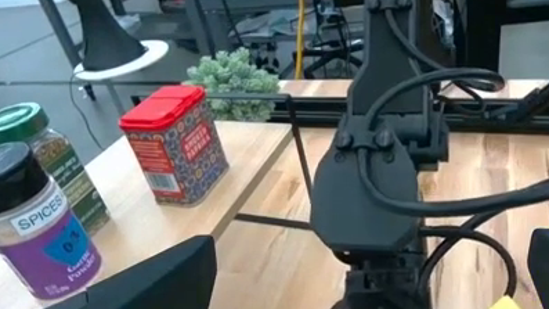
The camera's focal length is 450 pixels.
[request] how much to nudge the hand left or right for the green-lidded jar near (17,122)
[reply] Left 8.9 inches.
